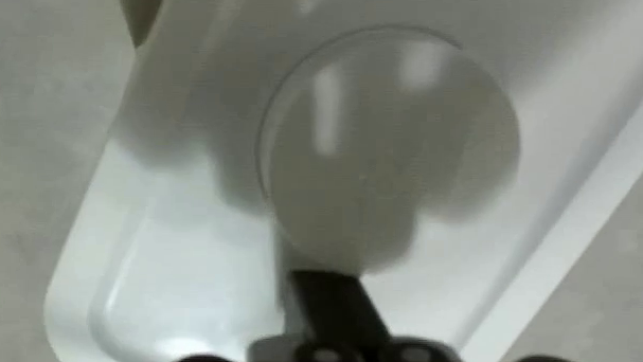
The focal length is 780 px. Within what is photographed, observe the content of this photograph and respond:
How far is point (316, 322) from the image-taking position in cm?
14.4

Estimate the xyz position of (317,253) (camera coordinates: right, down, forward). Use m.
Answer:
(-0.001, 0.016, 0.168)

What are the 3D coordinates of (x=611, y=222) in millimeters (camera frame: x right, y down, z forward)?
(135, 21, 396)

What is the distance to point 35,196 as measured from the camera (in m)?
0.355

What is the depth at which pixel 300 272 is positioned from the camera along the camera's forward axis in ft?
0.544

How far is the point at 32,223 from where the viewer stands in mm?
362

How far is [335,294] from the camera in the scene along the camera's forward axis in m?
0.155

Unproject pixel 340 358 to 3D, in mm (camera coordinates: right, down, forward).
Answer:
(3, 29, 127)

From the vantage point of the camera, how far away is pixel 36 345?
15.62 inches

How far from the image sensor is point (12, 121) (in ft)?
1.104

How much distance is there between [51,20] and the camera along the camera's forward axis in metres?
0.319

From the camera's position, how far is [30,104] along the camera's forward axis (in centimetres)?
33.4
